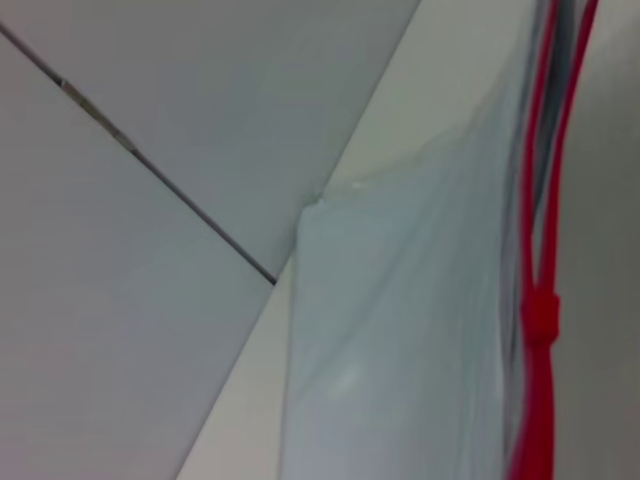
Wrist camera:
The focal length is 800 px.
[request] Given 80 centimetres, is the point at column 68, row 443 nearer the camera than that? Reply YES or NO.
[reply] YES.
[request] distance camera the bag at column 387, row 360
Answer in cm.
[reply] About 38.8 centimetres.
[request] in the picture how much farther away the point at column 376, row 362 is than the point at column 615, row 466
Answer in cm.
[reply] About 9.4 centimetres.
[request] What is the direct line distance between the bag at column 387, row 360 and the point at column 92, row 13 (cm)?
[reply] About 21.0 centimetres.
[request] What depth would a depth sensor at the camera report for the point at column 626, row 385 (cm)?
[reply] About 31.1 centimetres.
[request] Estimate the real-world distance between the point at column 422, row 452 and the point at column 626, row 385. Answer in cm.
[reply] About 8.7 centimetres.
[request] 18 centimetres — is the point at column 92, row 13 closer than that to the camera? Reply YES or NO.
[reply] NO.
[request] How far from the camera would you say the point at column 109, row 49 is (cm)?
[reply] About 36.5 centimetres.
